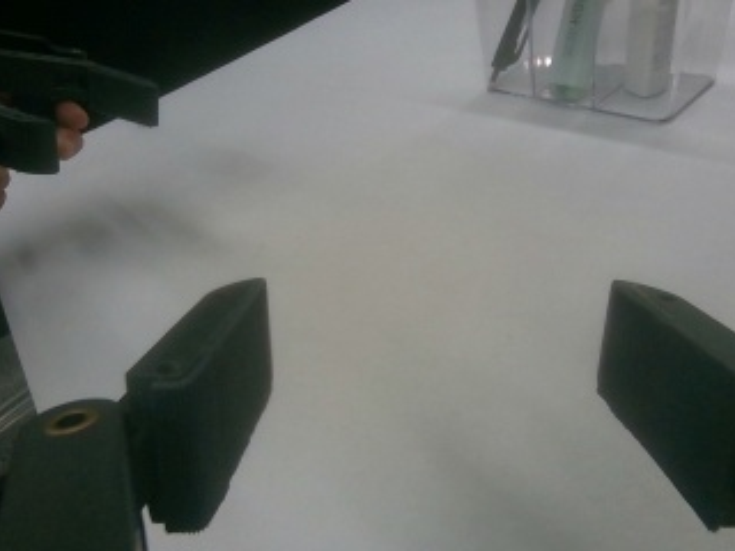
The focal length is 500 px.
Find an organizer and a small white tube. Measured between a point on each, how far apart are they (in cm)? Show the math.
Organizer: pixel (612, 56), depth ≈ 26.2 cm
Small white tube: pixel (655, 76), depth ≈ 25.3 cm
Difference across the image ≈ 2.3 cm
Depth difference = 26.2 − 25.3 = 0.9 cm
Distance = √(difference across the image² + depth difference²) = √(2.3² + 0.9²) = 2.5 cm
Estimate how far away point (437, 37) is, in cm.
44.4
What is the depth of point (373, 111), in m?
0.366
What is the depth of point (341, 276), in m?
0.238
